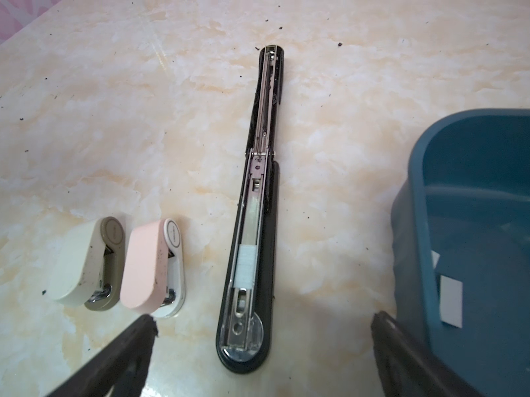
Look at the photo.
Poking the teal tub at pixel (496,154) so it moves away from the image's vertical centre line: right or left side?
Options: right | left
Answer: left
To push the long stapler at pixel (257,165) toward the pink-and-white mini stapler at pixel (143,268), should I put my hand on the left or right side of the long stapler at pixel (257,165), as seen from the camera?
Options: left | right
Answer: right
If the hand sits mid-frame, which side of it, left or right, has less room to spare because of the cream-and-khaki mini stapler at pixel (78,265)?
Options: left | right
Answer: left
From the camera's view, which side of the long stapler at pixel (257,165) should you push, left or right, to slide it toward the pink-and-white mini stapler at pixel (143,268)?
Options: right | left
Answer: right
